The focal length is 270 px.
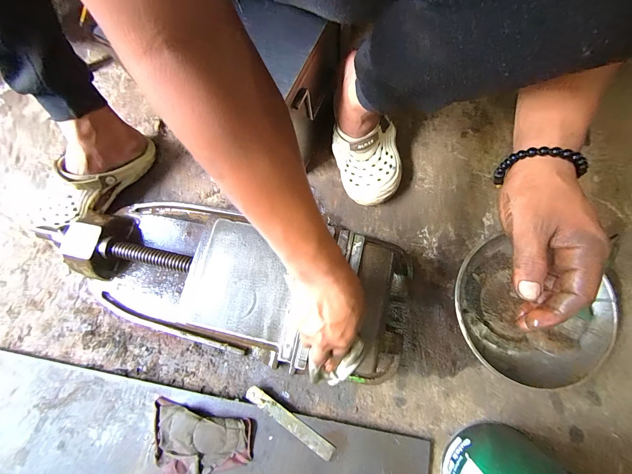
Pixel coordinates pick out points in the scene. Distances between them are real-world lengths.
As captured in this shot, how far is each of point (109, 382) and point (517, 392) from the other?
0.734 meters

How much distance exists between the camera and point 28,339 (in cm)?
57.0

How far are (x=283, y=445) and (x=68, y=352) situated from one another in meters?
0.472

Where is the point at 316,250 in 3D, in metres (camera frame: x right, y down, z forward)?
(0.000, 0.012, 0.253)

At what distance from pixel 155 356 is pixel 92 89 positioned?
1.601 ft

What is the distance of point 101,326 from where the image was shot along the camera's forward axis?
1.803 ft

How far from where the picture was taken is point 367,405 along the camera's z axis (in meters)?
0.469

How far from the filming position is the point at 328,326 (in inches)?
11.33

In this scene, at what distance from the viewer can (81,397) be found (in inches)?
20.08

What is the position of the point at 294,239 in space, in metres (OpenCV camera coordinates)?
(-0.020, 0.003, 0.244)

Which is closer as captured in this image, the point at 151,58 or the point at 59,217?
the point at 151,58

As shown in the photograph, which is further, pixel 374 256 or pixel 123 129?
pixel 123 129

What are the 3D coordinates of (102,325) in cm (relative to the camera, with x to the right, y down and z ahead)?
(-43.7, 18.0, 55.2)

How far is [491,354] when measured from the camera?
45.2cm

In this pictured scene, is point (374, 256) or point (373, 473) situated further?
point (373, 473)

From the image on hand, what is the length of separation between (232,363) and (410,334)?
33.2cm

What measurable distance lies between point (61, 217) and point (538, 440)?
95.1cm

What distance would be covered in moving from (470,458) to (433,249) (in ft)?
1.055

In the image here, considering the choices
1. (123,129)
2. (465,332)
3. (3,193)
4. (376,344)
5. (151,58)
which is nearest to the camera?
(151,58)

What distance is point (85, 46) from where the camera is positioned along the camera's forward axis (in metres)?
0.654

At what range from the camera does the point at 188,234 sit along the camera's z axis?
18.76 inches

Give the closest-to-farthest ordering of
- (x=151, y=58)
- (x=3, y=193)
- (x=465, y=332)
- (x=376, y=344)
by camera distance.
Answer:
(x=151, y=58) → (x=376, y=344) → (x=465, y=332) → (x=3, y=193)

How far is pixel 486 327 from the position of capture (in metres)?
0.475
